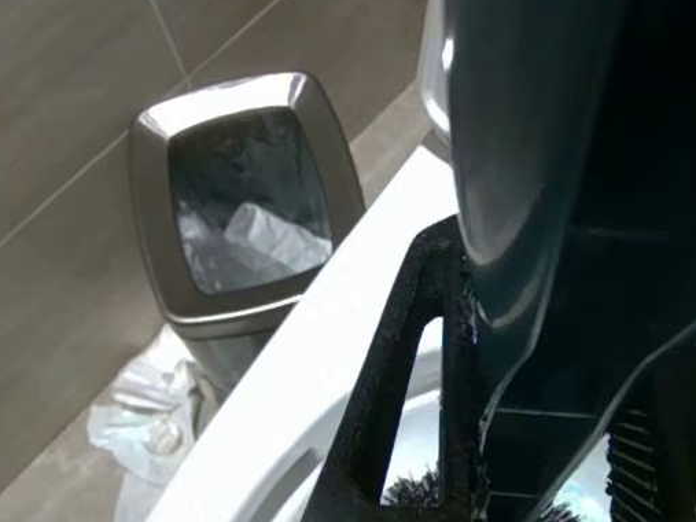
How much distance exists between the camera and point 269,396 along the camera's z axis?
508 millimetres

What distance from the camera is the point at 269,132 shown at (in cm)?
78.7

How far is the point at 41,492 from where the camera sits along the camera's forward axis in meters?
0.96

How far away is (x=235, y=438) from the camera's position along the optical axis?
19.66 inches

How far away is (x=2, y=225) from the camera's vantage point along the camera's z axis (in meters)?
0.75

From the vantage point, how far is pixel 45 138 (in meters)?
0.74

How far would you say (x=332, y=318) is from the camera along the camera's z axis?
20.59 inches

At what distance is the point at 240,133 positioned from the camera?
800 millimetres
